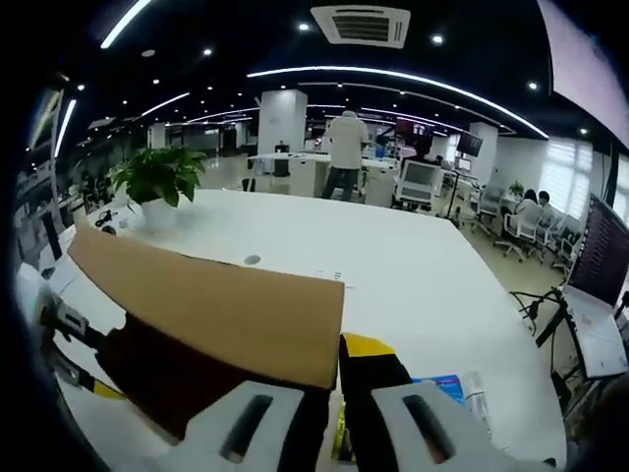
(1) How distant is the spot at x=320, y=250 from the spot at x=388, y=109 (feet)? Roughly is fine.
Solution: About 20 feet.
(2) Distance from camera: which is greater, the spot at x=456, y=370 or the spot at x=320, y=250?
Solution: The spot at x=320, y=250.
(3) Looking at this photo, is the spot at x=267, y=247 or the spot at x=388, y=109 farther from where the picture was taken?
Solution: The spot at x=388, y=109.
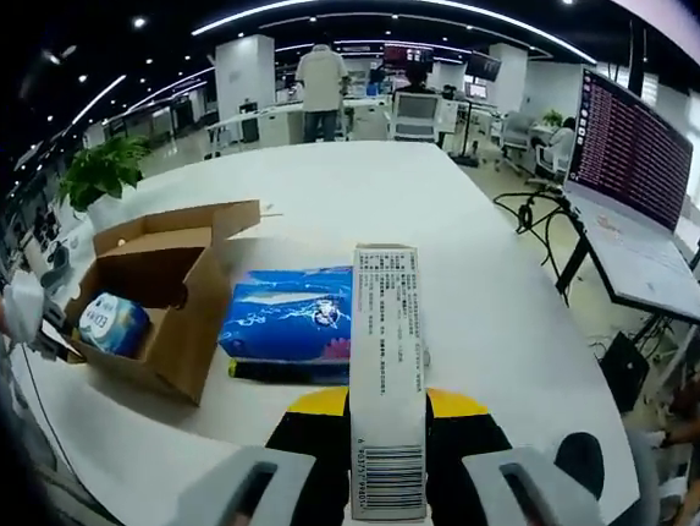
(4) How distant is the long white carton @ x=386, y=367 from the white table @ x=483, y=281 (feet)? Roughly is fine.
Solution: About 1 foot.
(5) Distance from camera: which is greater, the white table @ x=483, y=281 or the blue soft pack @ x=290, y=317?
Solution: The white table.
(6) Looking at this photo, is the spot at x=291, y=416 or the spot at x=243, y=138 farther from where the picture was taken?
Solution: The spot at x=243, y=138.
